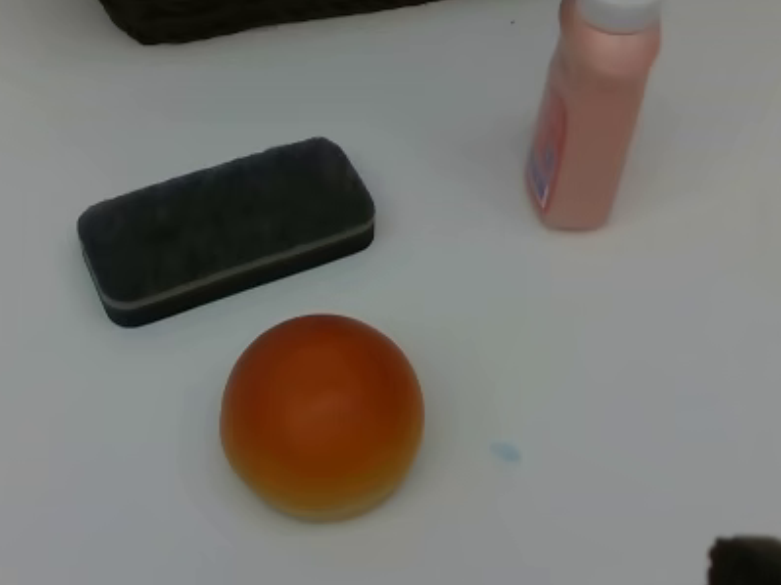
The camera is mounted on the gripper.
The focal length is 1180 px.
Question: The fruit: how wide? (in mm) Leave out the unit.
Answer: 68

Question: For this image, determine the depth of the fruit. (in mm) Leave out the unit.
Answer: 377

